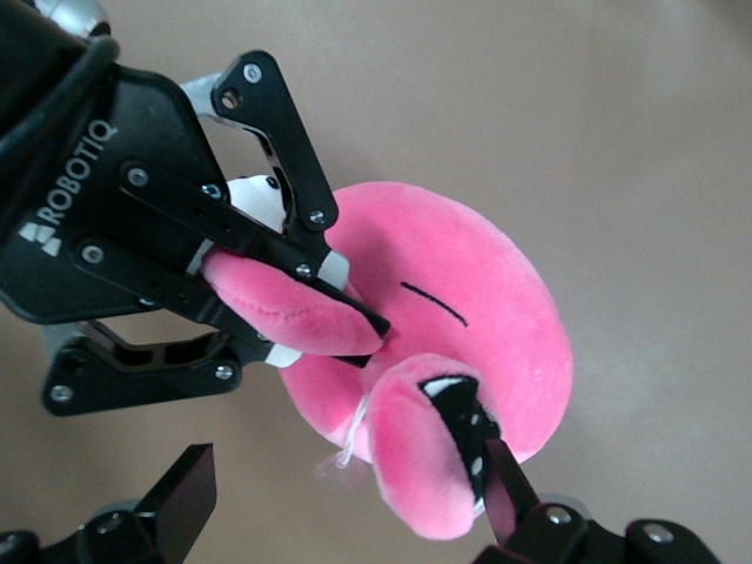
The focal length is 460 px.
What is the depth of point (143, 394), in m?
0.15
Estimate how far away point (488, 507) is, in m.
0.14
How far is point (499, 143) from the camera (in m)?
0.53
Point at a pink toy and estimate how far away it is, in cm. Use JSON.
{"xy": [468, 308], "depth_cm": 17.5}
